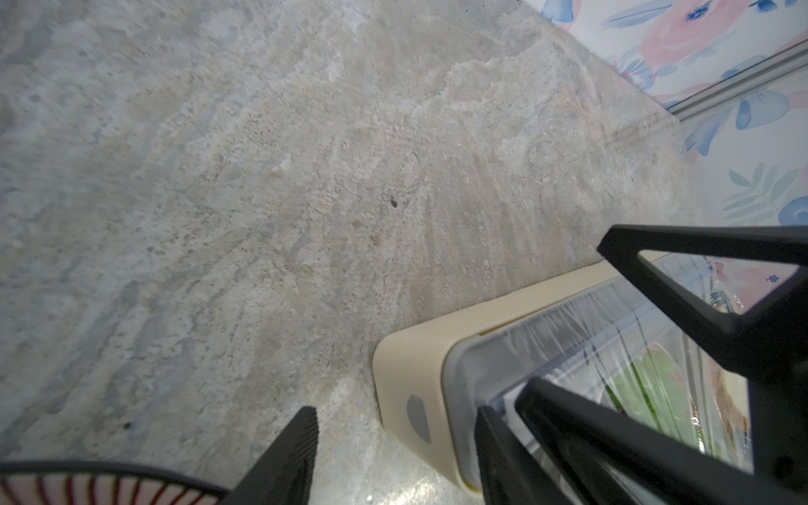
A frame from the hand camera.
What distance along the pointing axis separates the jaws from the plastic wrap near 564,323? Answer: roughly 45 millimetres
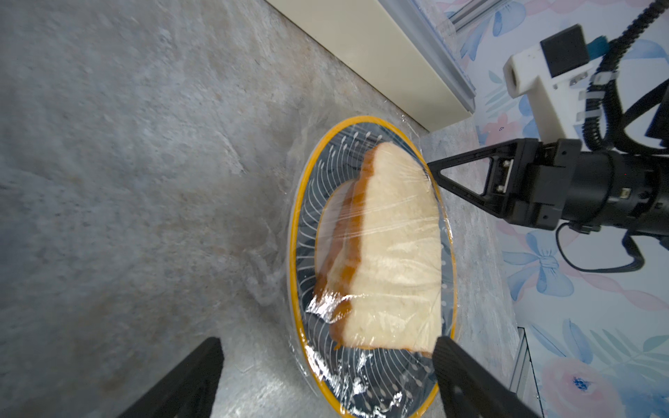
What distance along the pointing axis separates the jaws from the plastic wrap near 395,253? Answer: roughly 65 millimetres
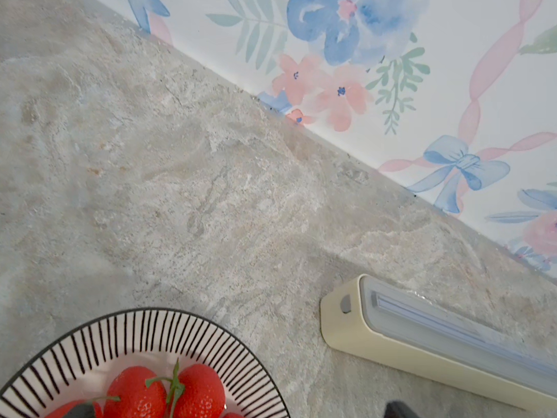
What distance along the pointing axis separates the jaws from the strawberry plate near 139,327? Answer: roughly 114 millimetres
